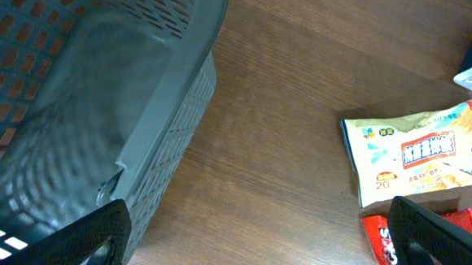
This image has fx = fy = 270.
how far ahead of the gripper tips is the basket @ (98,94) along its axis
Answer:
Approximately 30.4 centimeters.
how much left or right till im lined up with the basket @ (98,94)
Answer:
Left 24.8 centimeters.
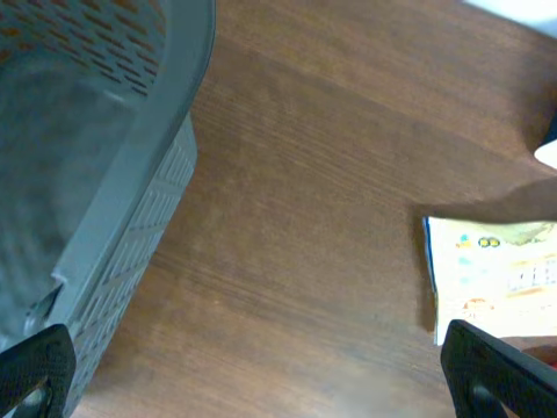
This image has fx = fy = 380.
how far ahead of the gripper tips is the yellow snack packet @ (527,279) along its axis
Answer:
Approximately 24.4 centimeters.
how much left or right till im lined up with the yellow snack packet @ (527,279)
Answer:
Right 27.4 centimeters.
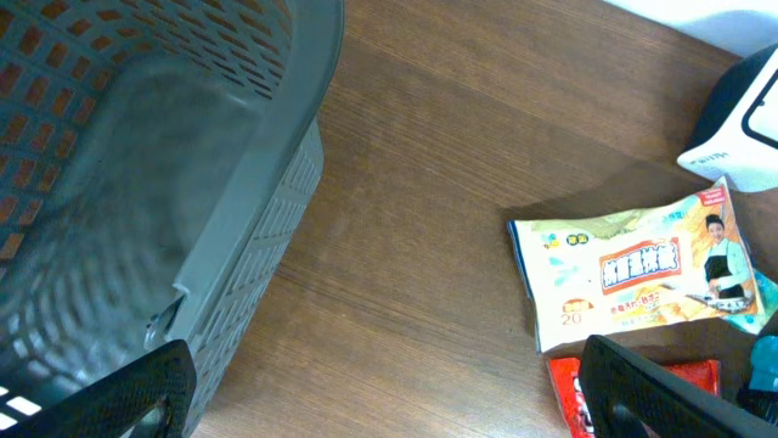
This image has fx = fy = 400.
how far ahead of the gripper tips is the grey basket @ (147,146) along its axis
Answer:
Approximately 32.2 centimeters.
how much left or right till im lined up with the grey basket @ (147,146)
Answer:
Left 24.9 centimeters.
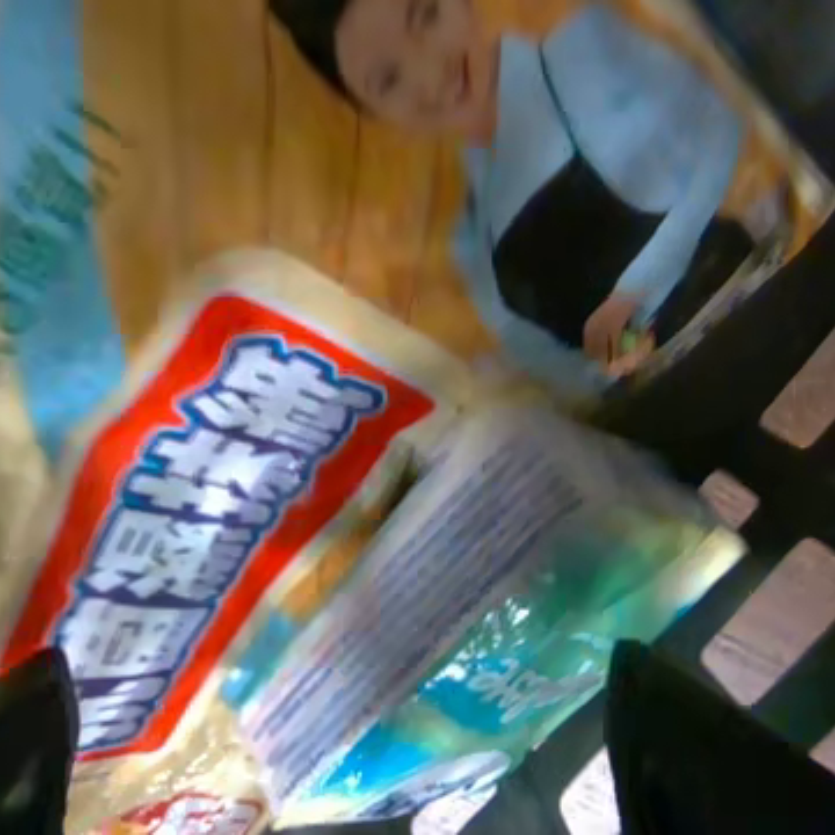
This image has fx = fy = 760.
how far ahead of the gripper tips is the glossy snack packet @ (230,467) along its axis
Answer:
Approximately 1.7 centimeters.
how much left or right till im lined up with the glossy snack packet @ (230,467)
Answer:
Left 1.5 centimeters.
